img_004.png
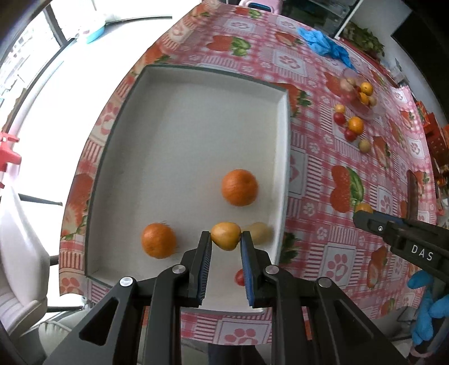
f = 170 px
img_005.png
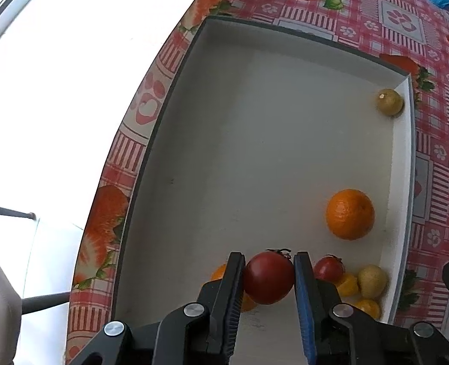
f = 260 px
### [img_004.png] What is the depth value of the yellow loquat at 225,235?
About 115 millimetres

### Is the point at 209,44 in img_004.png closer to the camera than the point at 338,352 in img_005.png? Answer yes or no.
No

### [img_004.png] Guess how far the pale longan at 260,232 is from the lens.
About 188 millimetres

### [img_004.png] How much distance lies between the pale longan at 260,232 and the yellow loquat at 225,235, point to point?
About 84 millimetres

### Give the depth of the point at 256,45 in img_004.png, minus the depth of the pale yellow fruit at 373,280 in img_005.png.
97 millimetres

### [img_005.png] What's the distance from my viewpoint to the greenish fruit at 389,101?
About 213 millimetres

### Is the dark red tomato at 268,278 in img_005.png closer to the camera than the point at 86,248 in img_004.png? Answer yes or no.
Yes

